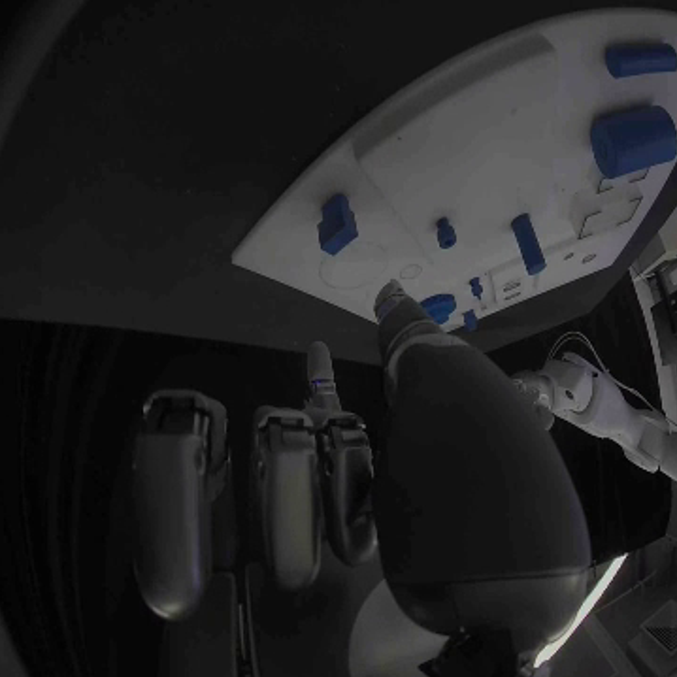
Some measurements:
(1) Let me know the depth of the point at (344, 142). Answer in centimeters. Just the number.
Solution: 12.4
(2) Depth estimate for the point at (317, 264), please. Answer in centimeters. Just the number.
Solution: 21.6
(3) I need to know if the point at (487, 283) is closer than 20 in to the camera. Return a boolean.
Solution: True
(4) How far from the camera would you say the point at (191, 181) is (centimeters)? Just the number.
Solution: 12.8
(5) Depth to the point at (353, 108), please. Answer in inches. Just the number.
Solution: 4.5
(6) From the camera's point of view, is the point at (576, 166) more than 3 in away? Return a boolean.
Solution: True
